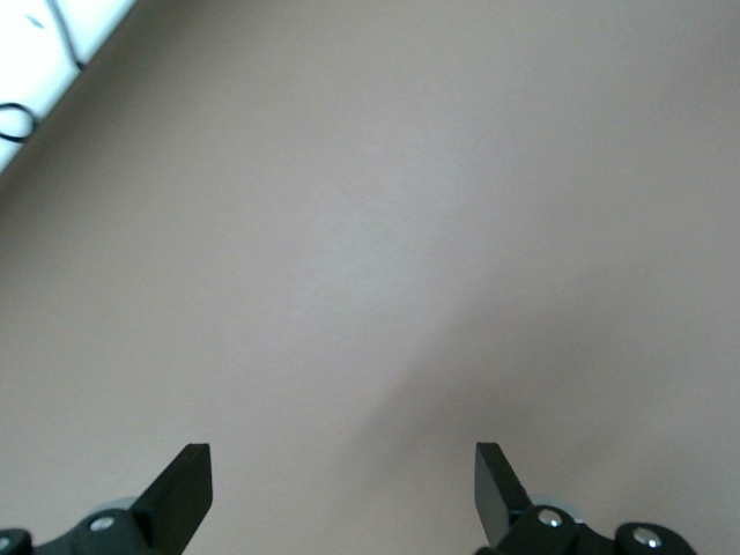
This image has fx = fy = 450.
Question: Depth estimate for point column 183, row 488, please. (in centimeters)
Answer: 12.9 centimeters

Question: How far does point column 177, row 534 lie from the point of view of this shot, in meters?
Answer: 0.125 meters

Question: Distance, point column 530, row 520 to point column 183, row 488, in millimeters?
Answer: 96 millimeters

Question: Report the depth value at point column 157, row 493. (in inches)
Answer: 4.6 inches

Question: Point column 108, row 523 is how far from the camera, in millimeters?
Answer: 103 millimeters

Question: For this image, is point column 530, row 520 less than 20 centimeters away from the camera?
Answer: yes

